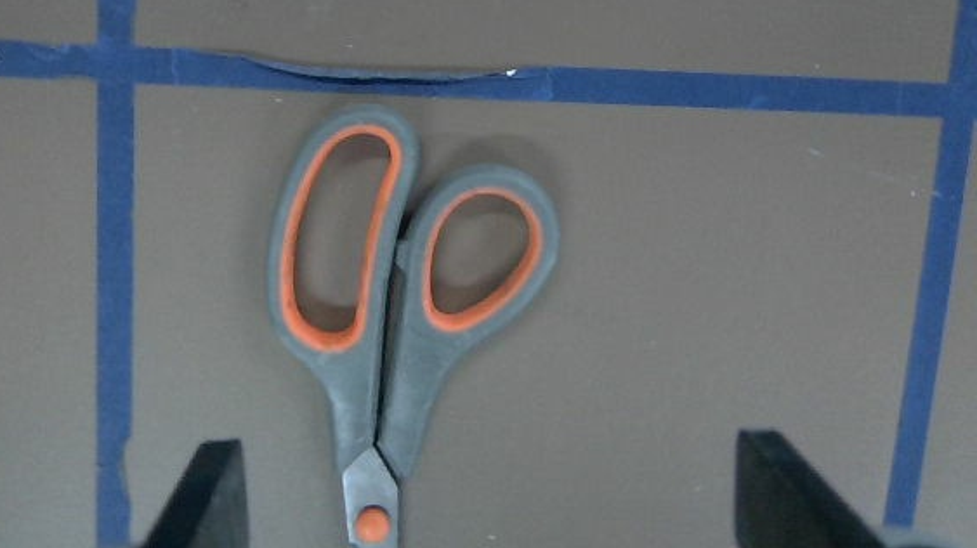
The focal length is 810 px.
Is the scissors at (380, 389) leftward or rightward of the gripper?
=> left
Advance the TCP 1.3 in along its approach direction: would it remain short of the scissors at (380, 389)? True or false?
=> true
